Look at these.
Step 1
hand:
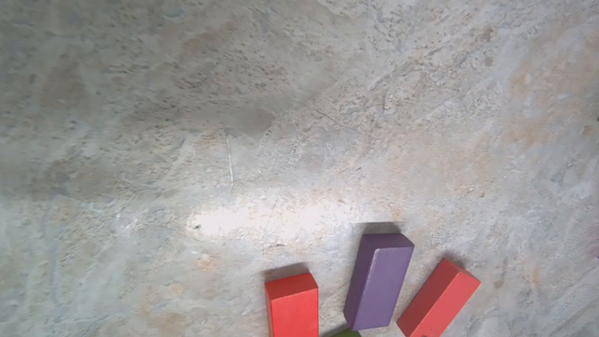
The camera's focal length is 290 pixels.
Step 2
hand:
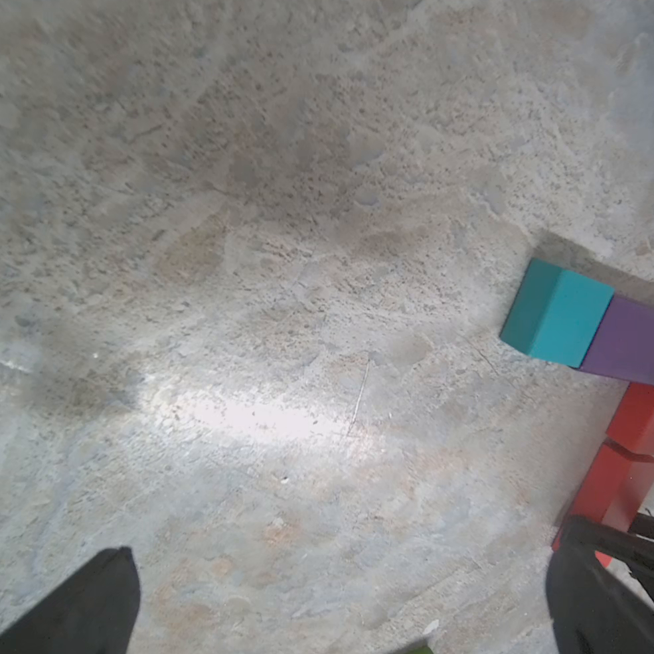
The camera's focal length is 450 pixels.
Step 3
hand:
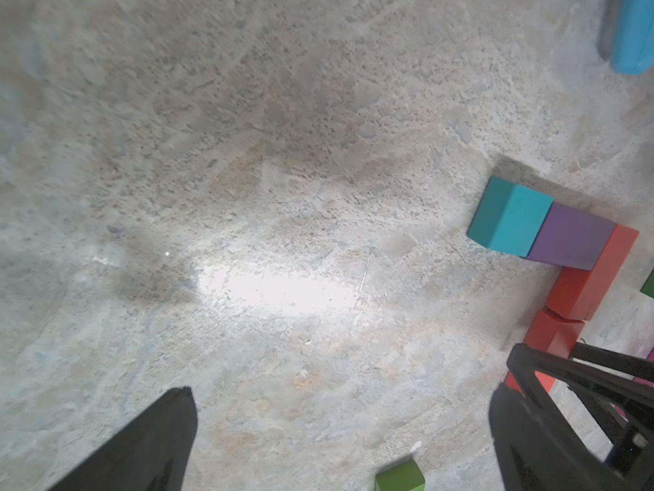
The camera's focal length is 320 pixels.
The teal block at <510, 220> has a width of 0.031m.
